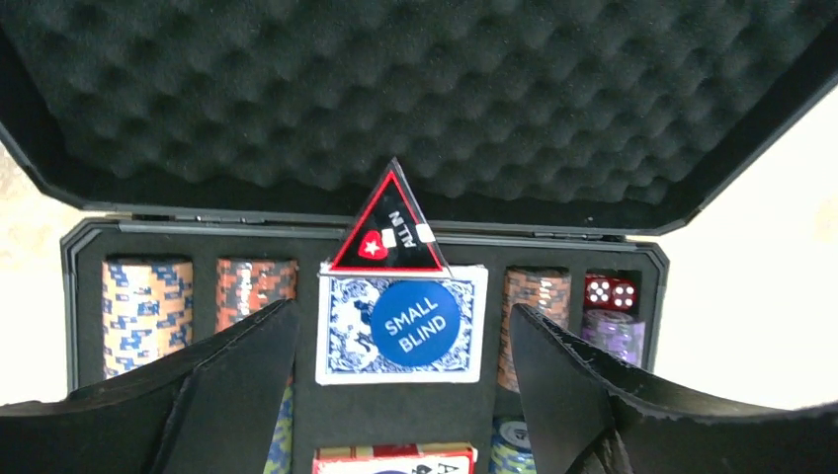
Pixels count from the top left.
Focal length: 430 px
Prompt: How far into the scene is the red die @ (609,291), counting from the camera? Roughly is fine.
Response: It's roughly 10 inches from the lens.

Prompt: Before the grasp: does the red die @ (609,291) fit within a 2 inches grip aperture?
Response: yes

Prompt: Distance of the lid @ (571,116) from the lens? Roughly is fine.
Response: Approximately 8 inches.

